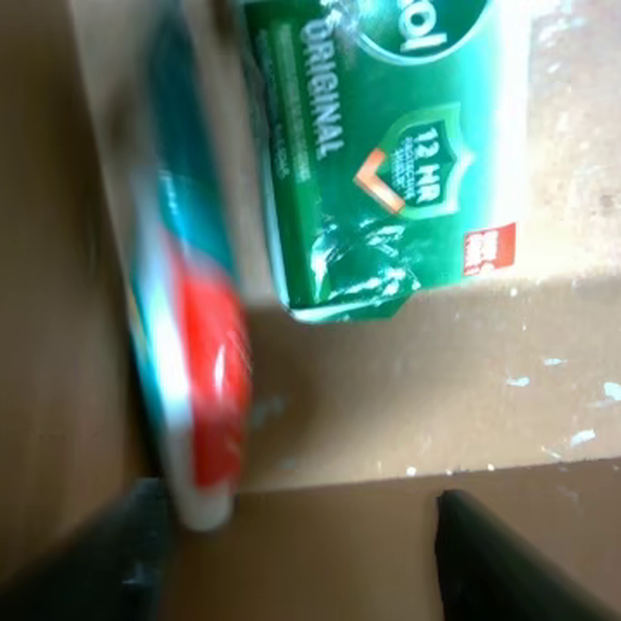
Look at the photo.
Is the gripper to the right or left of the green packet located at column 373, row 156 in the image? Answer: left
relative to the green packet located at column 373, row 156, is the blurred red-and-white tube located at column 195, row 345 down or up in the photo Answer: down
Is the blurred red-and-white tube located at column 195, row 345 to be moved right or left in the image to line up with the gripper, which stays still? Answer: right
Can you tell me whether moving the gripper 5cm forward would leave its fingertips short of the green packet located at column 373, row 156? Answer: no
